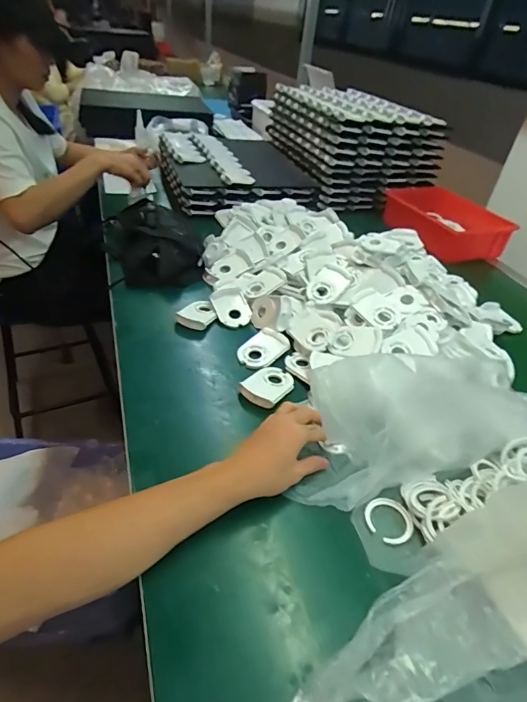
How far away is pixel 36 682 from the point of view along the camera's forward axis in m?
1.048

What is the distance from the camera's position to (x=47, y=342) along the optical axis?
70.43 inches

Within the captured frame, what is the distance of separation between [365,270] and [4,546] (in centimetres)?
66.6

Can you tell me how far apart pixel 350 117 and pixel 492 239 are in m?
0.479

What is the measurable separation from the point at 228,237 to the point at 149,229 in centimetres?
16.0

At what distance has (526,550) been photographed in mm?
395

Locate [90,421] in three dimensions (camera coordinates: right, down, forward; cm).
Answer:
(-60.0, 24.4, 147.4)

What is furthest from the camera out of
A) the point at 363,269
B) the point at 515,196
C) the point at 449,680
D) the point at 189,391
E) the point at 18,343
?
the point at 18,343

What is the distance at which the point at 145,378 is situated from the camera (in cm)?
60.8

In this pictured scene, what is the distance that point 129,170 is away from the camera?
3.376 ft

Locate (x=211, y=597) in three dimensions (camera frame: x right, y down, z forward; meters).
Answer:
(-0.047, 0.224, 0.388)

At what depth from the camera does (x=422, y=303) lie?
0.726 meters

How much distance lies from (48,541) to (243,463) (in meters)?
0.190

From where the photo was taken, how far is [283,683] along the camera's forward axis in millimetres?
342

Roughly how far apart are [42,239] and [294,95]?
2.802 ft

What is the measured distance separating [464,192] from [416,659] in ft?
4.720

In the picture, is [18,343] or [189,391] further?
[18,343]

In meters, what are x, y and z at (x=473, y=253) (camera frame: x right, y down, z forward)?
(0.525, -0.245, 1.057)

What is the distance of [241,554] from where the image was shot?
1.375 feet

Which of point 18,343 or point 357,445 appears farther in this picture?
point 18,343

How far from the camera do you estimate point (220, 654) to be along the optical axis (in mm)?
357

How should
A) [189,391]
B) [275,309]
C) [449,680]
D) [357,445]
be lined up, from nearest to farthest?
[449,680], [357,445], [189,391], [275,309]

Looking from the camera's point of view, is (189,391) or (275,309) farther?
(275,309)
